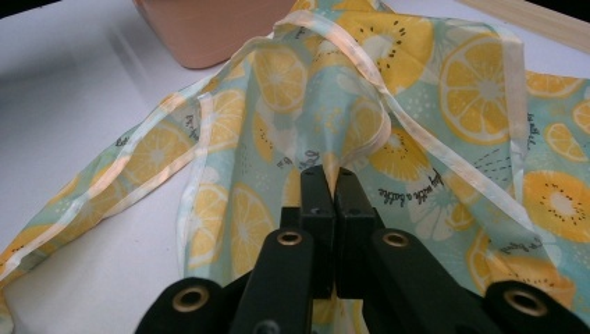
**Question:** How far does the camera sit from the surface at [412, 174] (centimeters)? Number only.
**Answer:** 18

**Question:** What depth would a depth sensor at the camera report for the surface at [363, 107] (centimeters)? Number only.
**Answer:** 14

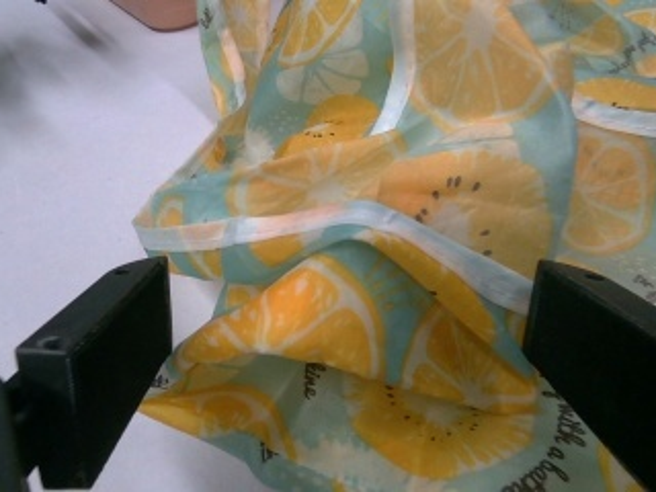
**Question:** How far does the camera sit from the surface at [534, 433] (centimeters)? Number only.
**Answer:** 9

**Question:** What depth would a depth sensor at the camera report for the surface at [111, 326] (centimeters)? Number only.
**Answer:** 7

